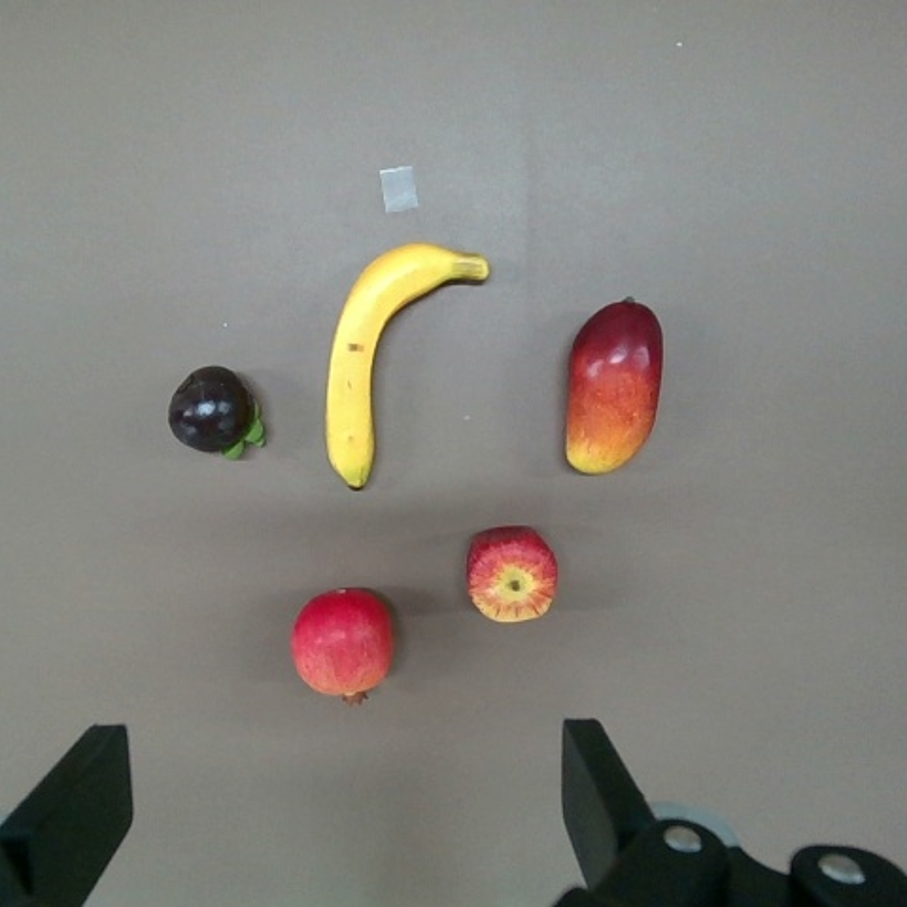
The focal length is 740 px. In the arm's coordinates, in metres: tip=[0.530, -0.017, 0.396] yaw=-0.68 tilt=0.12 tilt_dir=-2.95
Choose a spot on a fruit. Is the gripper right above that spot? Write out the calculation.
Fruit: at (615, 363)
Going straight down, the gripper lands at: (424, 448)
Error right in the image ≈ 0.129 m
Error up in the image ≈ 0.065 m
Image right, in the arm's axes = (cos(yaw), sin(yaw)) = (cos(-0.68), sin(-0.68)) = (0.778, -0.629)
Image up, in the arm's axes = (-sin(yaw), cos(yaw)) = (0.629, 0.778)
Move = error right * image right + error up * image up = 0.129 * (0.778, -0.629) + 0.065 * (0.629, 0.778) = (0.141, -0.031) m
New position = tip + move = (0.530, -0.017) + (0.141, -0.031) = (0.671, -0.048) m
Distance to move = sqrt(0.141^2 + (-0.031)^2) = 0.144 m
Lined up (within 0.02 m)? 0.144 >= 0.02, so no
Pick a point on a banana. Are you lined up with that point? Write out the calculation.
Banana: at (414, 269)
Going straight down, the gripper lands at: (424, 448)
Error right in the image ≈ -0.003 m
Error up in the image ≈ 0.130 m
Image right, in the arm's axes = (cos(yaw), sin(yaw)) = (cos(-0.68), sin(-0.68)) = (0.778, -0.629)
Image up, in the arm's axes = (-sin(yaw), cos(yaw)) = (0.629, 0.778)
Move = error right * image right + error up * image up = -0.003 * (0.778, -0.629) + 0.130 * (0.629, 0.778) = (0.079, 0.103) m
New position = tip + move = (0.530, -0.017) + (0.079, 0.103) = (0.609, 0.086) m
Distance to move = sqrt(0.079^2 + 0.103^2) = 0.130 m
Lined up (within 0.02 m)? 0.130 >= 0.02, so no
